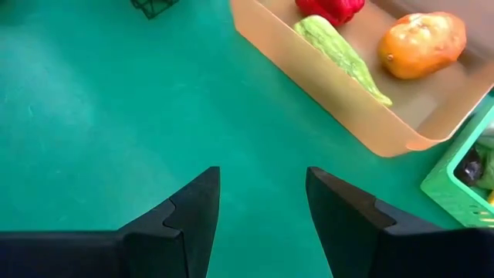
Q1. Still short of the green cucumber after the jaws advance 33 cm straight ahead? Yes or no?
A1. no

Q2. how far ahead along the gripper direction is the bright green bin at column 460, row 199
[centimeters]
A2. 6.7

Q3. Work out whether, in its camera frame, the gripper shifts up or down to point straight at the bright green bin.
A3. down

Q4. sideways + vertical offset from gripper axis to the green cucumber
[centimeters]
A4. right 5.7 / up 7.1

